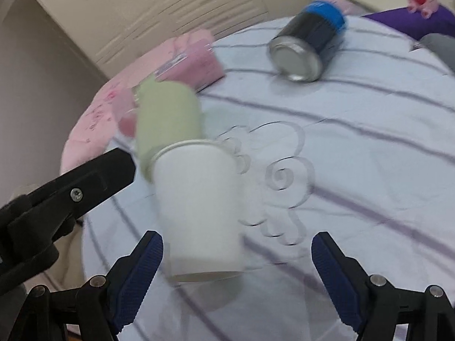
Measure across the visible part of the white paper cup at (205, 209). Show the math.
Physical size ≈ 5.5 cm
Endpoints: (158, 216), (240, 204)
Apparent size = sqrt((240 - 158)^2 + (216 - 204)^2) = 83 px
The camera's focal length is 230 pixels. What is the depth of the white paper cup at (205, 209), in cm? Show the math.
Distance = focal length * physical size / apparent size = 230 * 5.5 / 83 = 15.2 cm
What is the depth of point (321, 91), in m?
0.21
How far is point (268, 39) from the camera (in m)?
0.32
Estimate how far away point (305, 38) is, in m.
0.19
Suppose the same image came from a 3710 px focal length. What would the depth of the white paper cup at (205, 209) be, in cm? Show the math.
Distance = focal length * physical size / apparent size = 3710 * 5.5 / 83 = 245.8 cm
